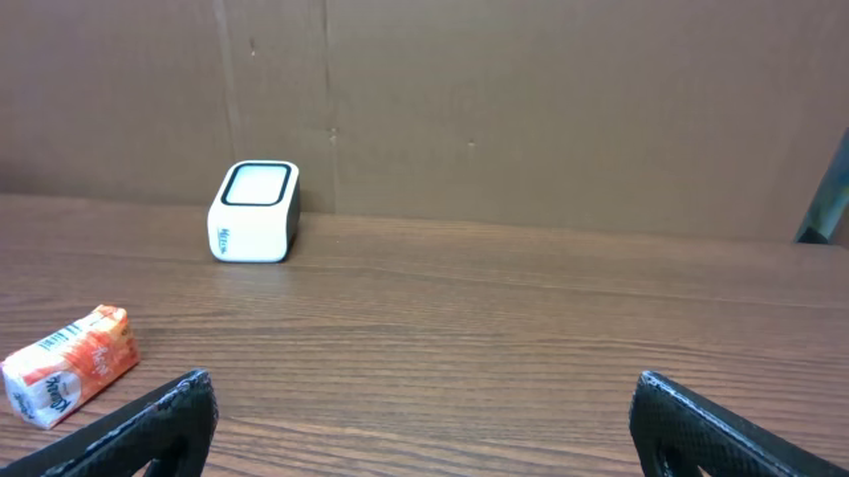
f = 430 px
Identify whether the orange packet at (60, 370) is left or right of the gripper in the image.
left
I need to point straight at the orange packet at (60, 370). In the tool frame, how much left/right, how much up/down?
left by 9.7 inches; down by 5.2 inches
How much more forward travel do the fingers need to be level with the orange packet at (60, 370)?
6.0 inches
